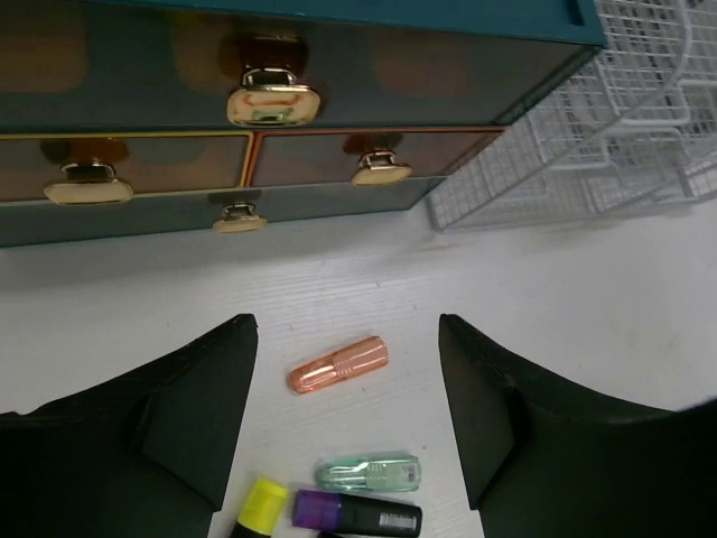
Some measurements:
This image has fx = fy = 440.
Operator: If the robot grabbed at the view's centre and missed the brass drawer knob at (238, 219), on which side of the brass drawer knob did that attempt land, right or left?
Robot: right
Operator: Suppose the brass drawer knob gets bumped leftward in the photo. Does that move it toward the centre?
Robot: no
